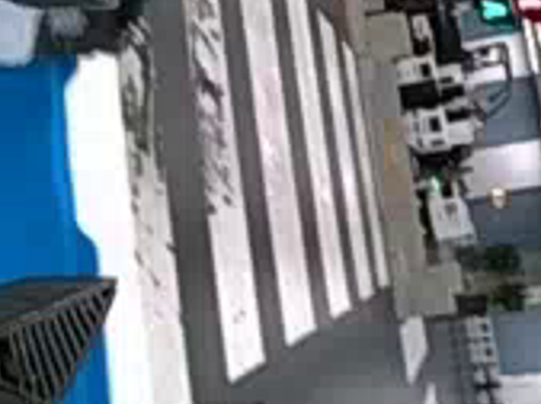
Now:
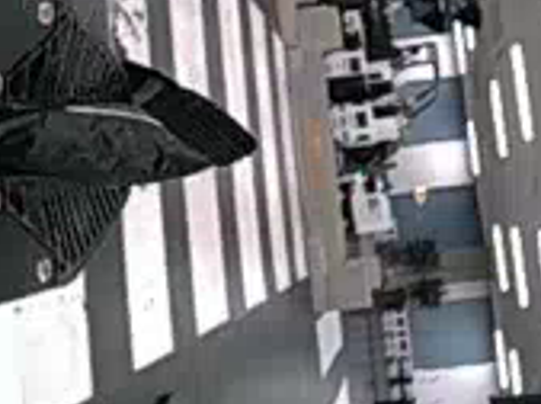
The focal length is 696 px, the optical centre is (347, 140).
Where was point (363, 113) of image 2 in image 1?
[436, 118]
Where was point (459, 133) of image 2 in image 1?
[535, 133]
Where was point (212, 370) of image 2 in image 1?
[302, 379]
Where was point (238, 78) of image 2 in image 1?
[312, 91]
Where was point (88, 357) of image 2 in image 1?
[186, 370]
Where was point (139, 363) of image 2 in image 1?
[234, 375]
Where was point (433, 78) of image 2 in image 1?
[505, 79]
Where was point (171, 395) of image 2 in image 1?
out of view
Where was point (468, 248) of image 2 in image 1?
out of view
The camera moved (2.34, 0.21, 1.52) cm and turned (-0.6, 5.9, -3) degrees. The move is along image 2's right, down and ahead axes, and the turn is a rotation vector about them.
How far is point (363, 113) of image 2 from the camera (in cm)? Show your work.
Match in image 1: (436, 118)
Lens distortion: small
Corrected for the turn = (436, 118) rotated by (0.6, -5.9, 3) degrees = (365, 114)
Shift in x = 365 - 363 = 2 px, too small to triangulate
Depth by eye ~ 896.5 cm
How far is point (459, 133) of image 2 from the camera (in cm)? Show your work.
Match in image 1: (535, 133)
Lens distortion: small
Corrected for the turn = (535, 133) rotated by (0.6, -5.9, 3) degrees = (460, 134)
Shift in x = 460 - 459 = 1 px, too small to triangulate
Depth by eye ~ 1223.9 cm
